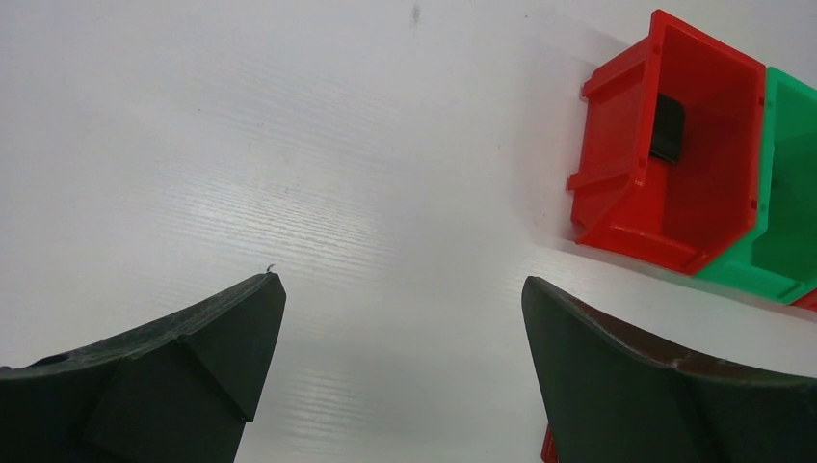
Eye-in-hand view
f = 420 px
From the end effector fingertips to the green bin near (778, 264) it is 43.1 cm.
